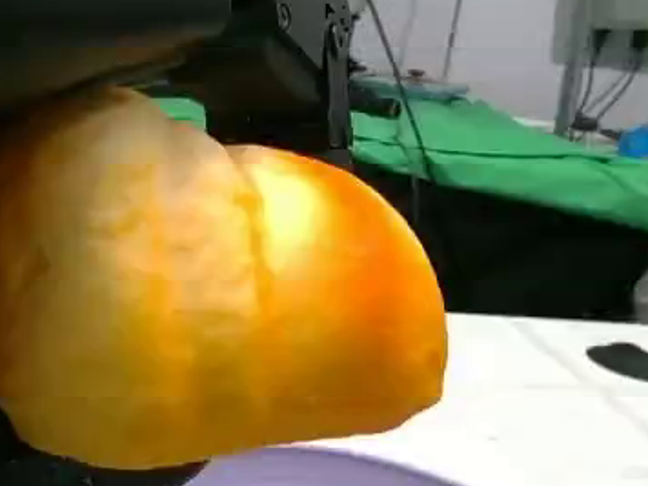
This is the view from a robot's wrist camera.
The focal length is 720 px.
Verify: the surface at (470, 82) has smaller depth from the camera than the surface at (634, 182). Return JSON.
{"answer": false}
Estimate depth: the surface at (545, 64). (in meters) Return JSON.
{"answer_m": 2.21}
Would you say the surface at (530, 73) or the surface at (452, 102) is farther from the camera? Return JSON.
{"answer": "surface at (530, 73)"}
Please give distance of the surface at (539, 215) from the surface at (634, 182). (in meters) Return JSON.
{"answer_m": 0.11}
